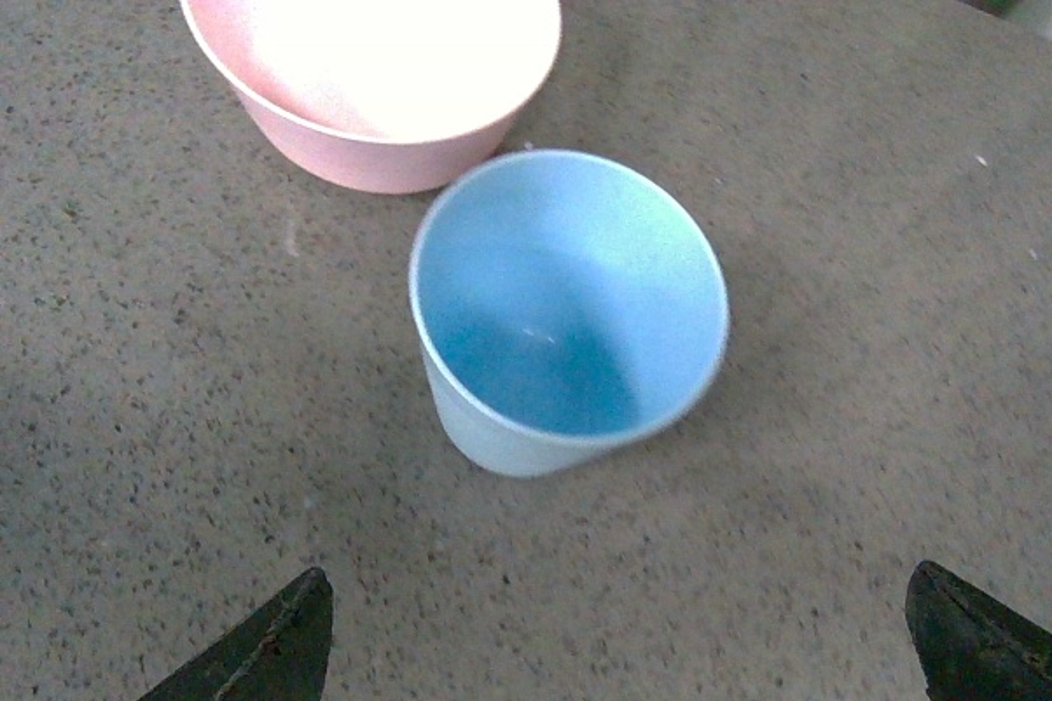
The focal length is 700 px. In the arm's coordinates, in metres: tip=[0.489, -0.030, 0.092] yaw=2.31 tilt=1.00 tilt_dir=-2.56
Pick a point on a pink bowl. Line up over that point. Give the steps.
Pink bowl: pixel (371, 79)
Going straight down, the gripper lands at: (480, 678)
Error right in the picture ≈ -0.060 m
Error up in the picture ≈ 0.209 m
Picture right, in the arm's axes = (cos(yaw), sin(yaw)) = (cos(2.31), sin(2.31)) = (-0.674, 0.739)
Picture up, in the arm's axes = (-sin(yaw), cos(yaw)) = (-0.739, -0.674)
Move = error right * picture right + error up * picture up = -0.060 * (-0.674, 0.739) + 0.209 * (-0.739, -0.674) = (-0.114, -0.185) m
New position = tip + move = (0.489, -0.030) + (-0.114, -0.185) = (0.375, -0.215) m
Length of the move = sqrt((-0.114)^2 + (-0.185)^2) = 0.217 m
Lined up before the move (within 0.02 m)? 0.217 >= 0.02, so no
